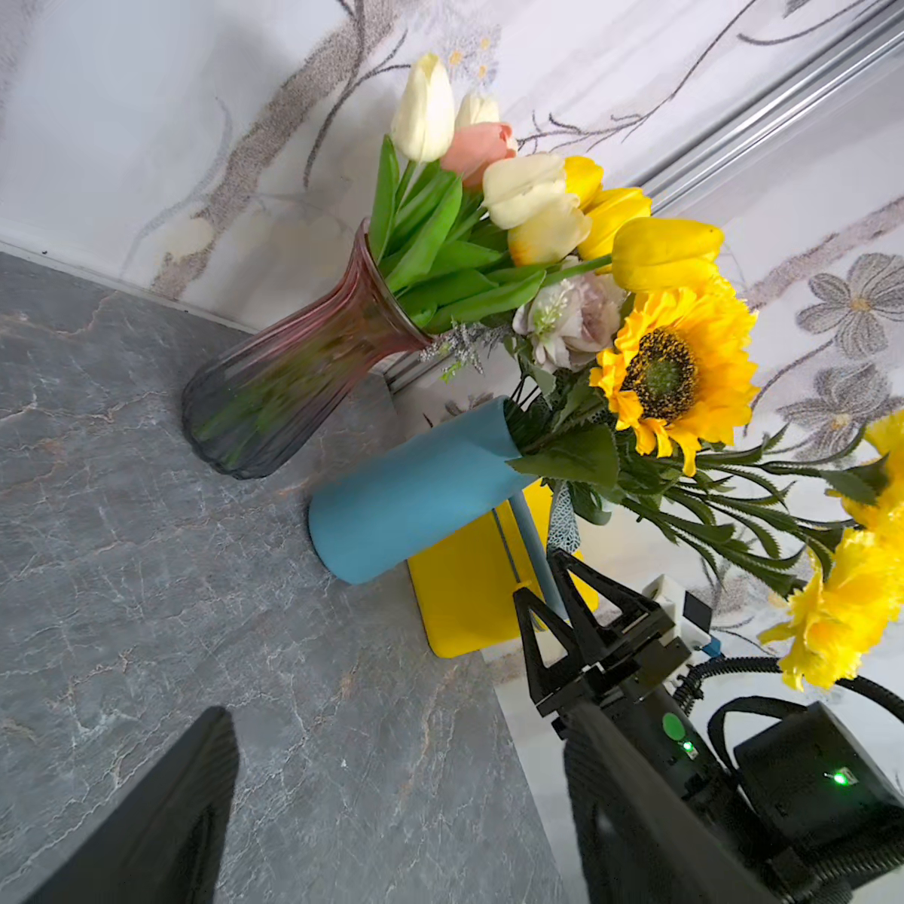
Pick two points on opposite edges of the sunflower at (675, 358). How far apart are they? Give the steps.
Real size ≈ 8.5 cm
Edge pixels: (633, 309), (735, 427)
Size in the image = sqrt((735 - 633)^2 + (427 - 309)^2) = 156 px
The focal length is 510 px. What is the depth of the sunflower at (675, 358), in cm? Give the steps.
Distance from the camera = focal length * real size / size in the image = 510 * 8.5 / 156 = 27.8 cm
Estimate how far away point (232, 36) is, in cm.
33.1
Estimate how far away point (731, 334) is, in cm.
27.4
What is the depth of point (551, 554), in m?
0.366
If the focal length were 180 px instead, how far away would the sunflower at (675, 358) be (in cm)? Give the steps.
Distance from the camera = focal length * real size / size in the image = 180 * 8.5 / 156 = 9.8 cm
